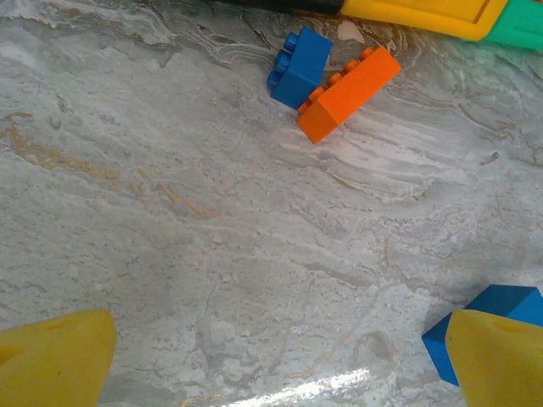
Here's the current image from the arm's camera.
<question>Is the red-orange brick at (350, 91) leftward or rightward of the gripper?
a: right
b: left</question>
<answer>a</answer>
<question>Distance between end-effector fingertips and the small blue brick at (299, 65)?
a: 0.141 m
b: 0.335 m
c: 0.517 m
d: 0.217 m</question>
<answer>a</answer>
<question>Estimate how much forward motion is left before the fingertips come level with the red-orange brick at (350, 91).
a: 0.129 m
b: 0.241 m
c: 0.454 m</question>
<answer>a</answer>
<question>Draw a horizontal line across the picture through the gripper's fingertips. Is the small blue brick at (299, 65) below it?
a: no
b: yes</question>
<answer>a</answer>
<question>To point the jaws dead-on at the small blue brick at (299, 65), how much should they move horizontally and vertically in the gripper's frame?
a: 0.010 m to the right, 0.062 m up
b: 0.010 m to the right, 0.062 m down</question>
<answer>a</answer>
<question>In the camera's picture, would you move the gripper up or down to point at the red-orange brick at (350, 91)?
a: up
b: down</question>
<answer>a</answer>
